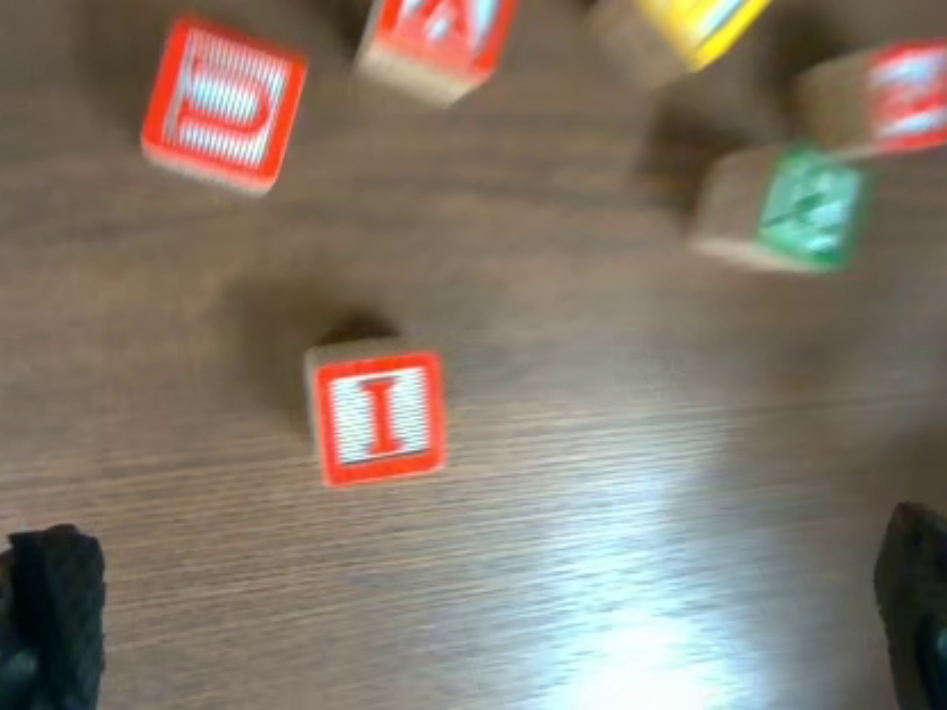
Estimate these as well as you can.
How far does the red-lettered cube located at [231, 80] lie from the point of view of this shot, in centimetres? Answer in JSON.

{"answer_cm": 16.5}

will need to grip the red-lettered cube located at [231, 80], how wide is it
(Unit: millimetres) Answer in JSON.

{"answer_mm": 30}

